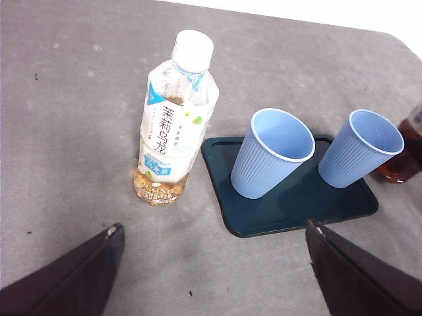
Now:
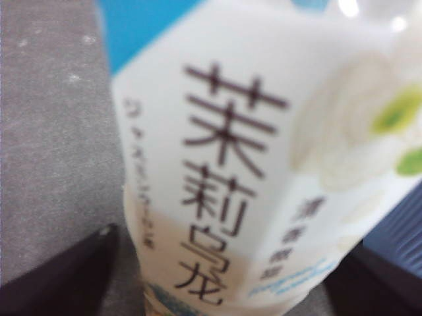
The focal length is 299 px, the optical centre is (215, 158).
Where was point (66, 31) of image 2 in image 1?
[82, 39]
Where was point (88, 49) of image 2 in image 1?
[97, 55]
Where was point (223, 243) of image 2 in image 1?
[166, 134]
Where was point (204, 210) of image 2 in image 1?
[163, 127]
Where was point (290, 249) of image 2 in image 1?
[178, 137]
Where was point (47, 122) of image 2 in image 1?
[78, 98]
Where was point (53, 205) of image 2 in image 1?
[88, 140]
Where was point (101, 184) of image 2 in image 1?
[110, 134]
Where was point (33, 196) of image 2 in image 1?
[77, 135]
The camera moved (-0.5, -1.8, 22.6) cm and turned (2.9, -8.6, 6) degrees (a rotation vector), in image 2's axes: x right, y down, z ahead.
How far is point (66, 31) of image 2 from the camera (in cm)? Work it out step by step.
In image 1: (82, 39)
Lens distortion: small
Corrected for the turn = (82, 39) rotated by (-2.9, 8.6, -6) degrees = (125, 73)
Parallax in x = 125 - 66 = 59 px
Pixels from centre = 125 - 215 = -90 px
Depth = (focal length * move right - pixels from centre * move ahead) / parallax = (299 * (-0.5) - (-90) * 22.6) / 59 = (-149.5 - (-2034)) / 59 = 1884.5 / 59 = 31.9 cm
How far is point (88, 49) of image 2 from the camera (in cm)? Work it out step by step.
In image 1: (97, 55)
Lens distortion: small
Corrected for the turn = (97, 55) rotated by (-2.9, 8.6, -6) degrees = (139, 86)
Parallax in x = 139 - 88 = 51 px
Pixels from centre = 139 - 215 = -76 px
Depth = (focal length * move right - pixels from centre * move ahead) / parallax = (299 * (-0.5) - (-76) * 22.6) / 51 = (-149.5 - (-1717.6)) / 51 = 1568.1 / 51 = 30.7 cm
